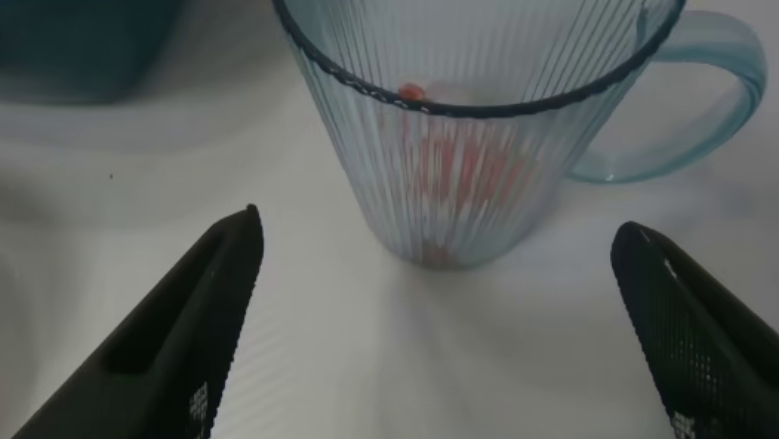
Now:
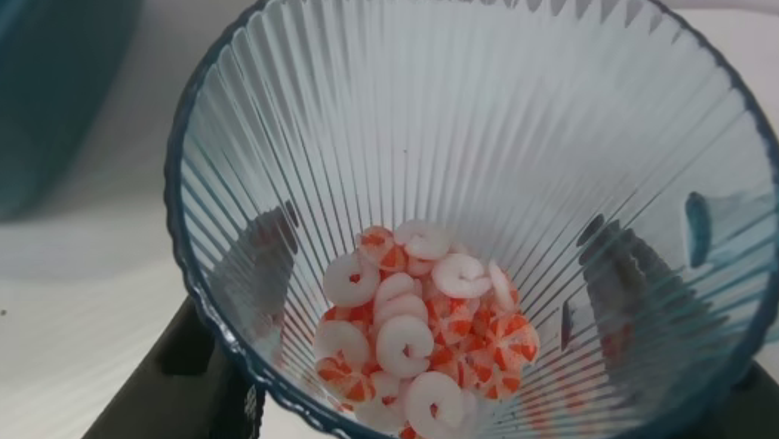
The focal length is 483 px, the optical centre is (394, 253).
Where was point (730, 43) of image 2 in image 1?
out of view
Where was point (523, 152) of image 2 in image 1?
[531, 13]
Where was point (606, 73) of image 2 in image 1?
out of view
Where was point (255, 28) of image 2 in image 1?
out of view
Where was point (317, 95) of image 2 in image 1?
out of view
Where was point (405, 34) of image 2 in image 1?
out of view
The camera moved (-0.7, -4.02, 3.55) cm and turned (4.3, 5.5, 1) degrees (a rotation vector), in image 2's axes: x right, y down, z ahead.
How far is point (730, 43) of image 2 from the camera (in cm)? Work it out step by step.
In image 1: out of view, so can't triangulate
Estimated depth ≈ 24.2 cm
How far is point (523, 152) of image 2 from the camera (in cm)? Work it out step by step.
In image 1: (531, 13)
Lens distortion: small
Without the rotation = (531, 13) rotated by (-4.3, -5.5, -1) degrees = (475, 59)
Shift in y = 59 - 152 = -93 px
Pixels from centre = 59 - 253 = -194 px
Depth = (focal length * move down - pixels from centre * move ahead) / shift = (483 * (-4.02) - (-194) * 3.55) / (-93) = (-1941.66 - (-688.7)) / (-93) = -1252.96 / (-93) = 13.5 cm
